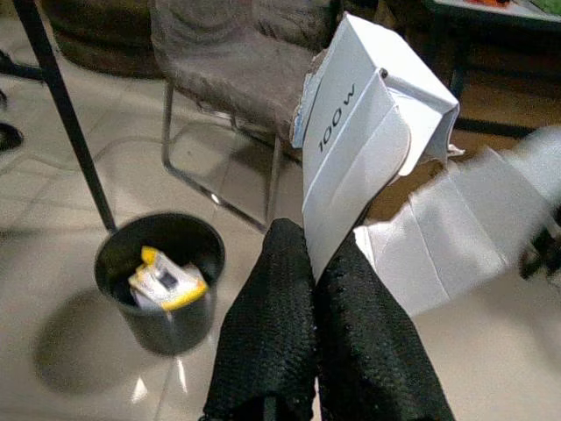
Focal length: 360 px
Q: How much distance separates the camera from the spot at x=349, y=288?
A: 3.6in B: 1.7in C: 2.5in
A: C
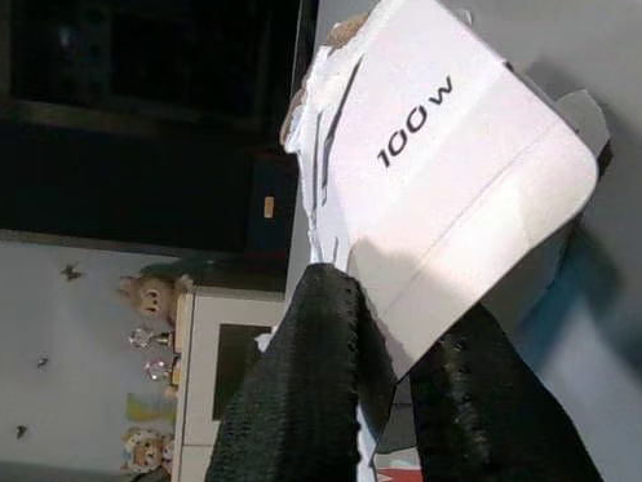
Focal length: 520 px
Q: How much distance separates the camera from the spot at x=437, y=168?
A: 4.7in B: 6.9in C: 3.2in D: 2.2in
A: C
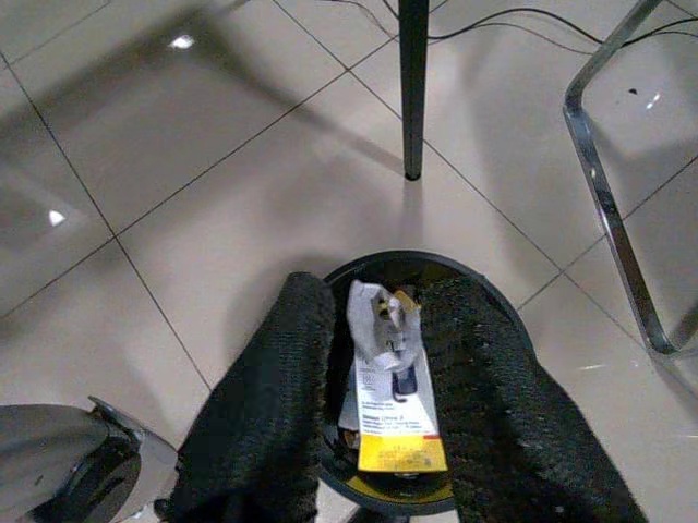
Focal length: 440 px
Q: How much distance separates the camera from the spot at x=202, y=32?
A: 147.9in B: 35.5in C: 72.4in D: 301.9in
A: B
